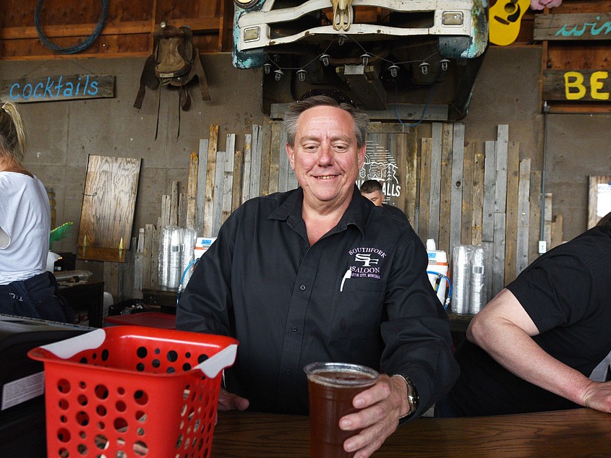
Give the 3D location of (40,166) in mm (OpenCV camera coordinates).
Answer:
(-2890, -685, 6117)

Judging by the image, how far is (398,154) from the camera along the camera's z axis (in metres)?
5.03

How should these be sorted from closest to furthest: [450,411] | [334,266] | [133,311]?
[334,266] → [450,411] → [133,311]

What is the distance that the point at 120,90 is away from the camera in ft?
19.1

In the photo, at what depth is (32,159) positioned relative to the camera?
6161 millimetres

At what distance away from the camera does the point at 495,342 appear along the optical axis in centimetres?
165

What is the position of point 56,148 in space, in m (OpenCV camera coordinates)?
(-2.70, -0.88, 6.06)

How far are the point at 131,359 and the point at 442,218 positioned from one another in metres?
4.25

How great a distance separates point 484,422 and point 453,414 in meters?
0.76

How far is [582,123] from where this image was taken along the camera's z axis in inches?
186

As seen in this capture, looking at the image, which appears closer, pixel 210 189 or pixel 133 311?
pixel 133 311

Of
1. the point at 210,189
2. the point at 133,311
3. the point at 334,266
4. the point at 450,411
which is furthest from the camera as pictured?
the point at 210,189

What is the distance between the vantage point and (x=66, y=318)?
8.60 ft

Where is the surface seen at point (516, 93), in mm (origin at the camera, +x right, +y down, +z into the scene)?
(1861, -1195, 4842)

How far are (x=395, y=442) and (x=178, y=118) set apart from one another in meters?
5.04

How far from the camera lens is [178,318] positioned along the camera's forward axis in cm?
154

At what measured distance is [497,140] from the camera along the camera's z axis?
15.9ft

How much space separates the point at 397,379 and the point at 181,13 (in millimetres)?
5539

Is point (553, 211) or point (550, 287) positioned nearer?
point (550, 287)

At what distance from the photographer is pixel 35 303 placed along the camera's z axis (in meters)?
2.36

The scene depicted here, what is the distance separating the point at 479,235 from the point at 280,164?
76.3 inches

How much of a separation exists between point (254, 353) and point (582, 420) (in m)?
0.84
